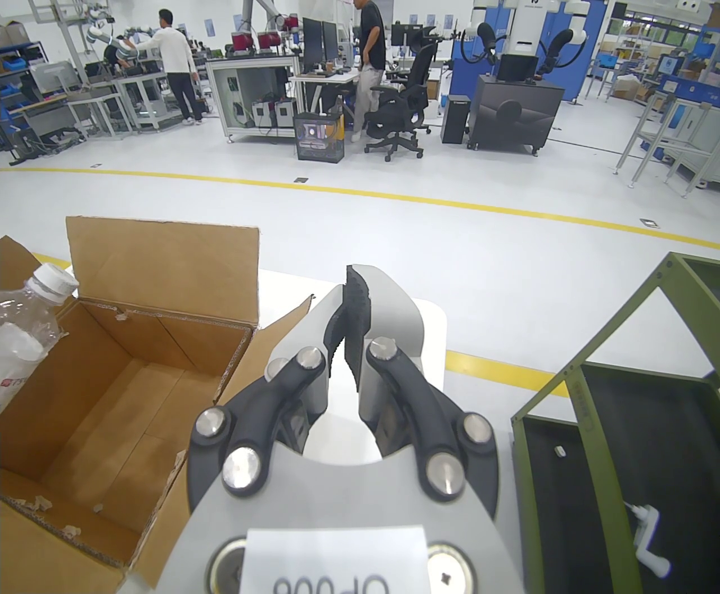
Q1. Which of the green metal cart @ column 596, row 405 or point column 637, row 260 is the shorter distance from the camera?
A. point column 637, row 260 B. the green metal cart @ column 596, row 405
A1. B.

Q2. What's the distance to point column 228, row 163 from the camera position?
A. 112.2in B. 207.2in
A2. A.

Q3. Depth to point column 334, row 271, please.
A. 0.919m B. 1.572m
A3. B.

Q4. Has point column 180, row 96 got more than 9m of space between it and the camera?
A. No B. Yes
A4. A.

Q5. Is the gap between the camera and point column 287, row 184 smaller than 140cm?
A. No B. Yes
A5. A.

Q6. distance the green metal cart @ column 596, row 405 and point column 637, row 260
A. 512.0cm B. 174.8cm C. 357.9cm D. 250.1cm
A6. B.

